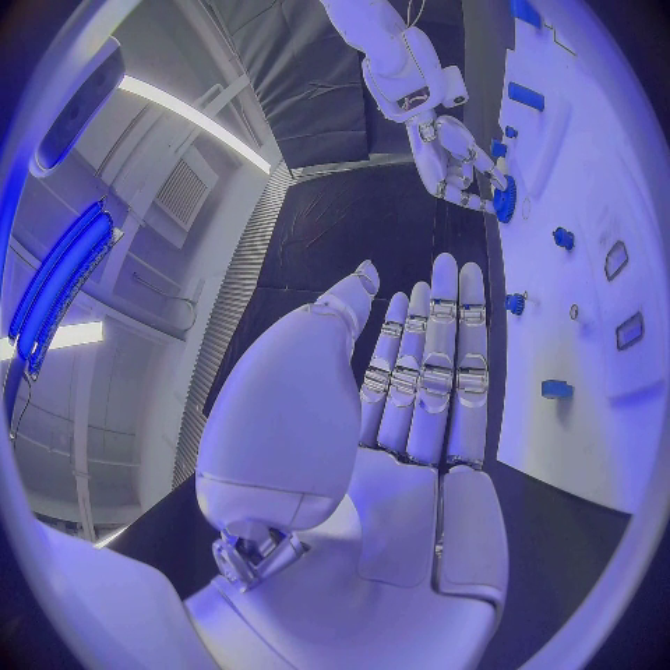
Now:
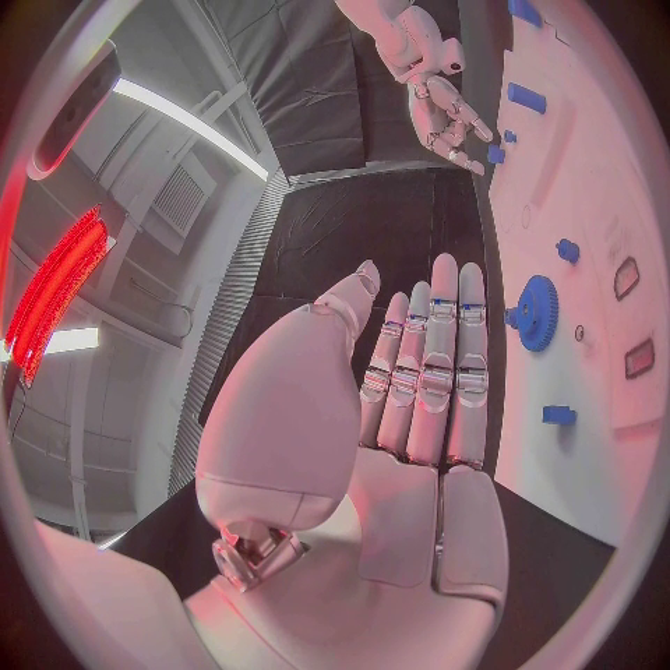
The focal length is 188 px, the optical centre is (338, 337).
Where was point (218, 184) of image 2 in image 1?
[220, 178]
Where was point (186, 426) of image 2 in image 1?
[190, 418]
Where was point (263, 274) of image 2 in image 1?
[266, 266]
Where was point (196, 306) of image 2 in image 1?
[199, 299]
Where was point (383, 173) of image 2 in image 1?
[386, 166]
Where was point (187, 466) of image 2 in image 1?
[191, 458]
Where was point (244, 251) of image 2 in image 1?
[248, 244]
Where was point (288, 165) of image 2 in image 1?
[291, 157]
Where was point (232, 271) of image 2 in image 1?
[235, 264]
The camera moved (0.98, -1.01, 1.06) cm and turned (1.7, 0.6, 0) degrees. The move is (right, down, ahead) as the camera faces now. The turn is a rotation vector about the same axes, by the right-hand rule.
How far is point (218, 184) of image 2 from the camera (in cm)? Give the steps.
Same point in image 1: (220, 178)
Lens distortion: too large to triangulate
Depth by eye ~ 170.7 cm
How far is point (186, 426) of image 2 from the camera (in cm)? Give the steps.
Same point in image 1: (190, 418)
Lens distortion: too large to triangulate
Depth by eye ~ 102.6 cm
